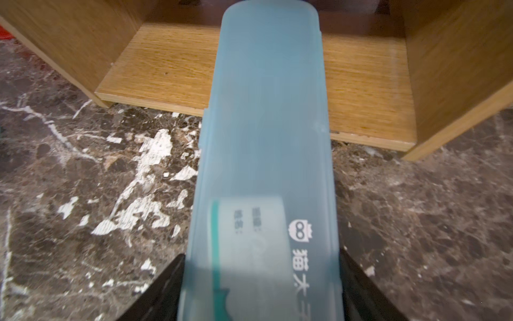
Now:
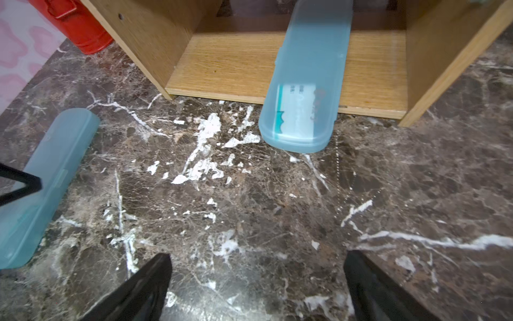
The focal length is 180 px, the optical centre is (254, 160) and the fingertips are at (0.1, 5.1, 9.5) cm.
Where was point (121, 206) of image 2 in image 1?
[7, 270]
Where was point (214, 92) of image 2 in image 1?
[162, 102]
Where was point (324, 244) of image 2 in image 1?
out of view
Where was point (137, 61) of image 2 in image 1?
[39, 52]
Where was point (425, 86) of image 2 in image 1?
[439, 120]
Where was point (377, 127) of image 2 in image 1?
[375, 160]
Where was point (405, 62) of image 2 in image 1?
[408, 77]
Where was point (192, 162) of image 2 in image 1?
[126, 201]
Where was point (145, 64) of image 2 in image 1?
[53, 56]
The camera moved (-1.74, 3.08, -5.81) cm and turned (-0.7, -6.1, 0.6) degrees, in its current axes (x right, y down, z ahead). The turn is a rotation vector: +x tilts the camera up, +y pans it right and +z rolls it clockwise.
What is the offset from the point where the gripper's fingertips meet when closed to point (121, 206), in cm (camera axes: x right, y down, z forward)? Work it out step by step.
In image 1: (7, 270)
Lens distortion: small
Corrected for the turn = (7, 270) rotated by (0.7, 6.1, -0.6) degrees = (58, 256)
Shift in x = 58 − 121 = -63 px
Pixels from centre = 58 − 254 = -196 px
Depth = (focal length × move right − pixels from centre × move ahead) ÷ shift = (180 × (-1.74) − (-196) × (-5.81)) ÷ (-63) = (-313.2 − 1138.76) ÷ (-63) = -1451.96 ÷ (-63) = 23.0 cm
Right of the camera ≈ -16.9 cm
Down from the camera ≈ 5.4 cm
Offset = (right, down, depth) − fingertips = (-16.9, 5.4, 23.0) − (0.1, 5.1, 9.5) = (-17.0, 0.3, 13.5) cm
Would the fingertips close on that exact spot? no
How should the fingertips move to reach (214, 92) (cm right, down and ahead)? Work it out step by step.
In image 1: (162, 102)
Lens distortion: small
Corrected for the turn = (162, 102) rotated by (0.7, 6.1, -0.6) degrees = (184, 103)
Shift in x = 184 − 214 = -30 px
Pixels from centre = 184 − 254 = -70 px
Depth = (focal length × move right − pixels from centre × move ahead) ÷ shift = (180 × (-1.74) − (-70) × (-5.81)) ÷ (-30) = (-313.2 − 406.7) ÷ (-30) = -719.9 ÷ (-30) = 24.0 cm
Right of the camera ≈ -5.2 cm
Down from the camera ≈ -8.5 cm
Offset = (right, down, depth) − fingertips = (-5.2, -8.5, 24.0) − (0.1, 5.1, 9.5) = (-5.3, -13.6, 14.5) cm
Would the fingertips close on that exact spot? no
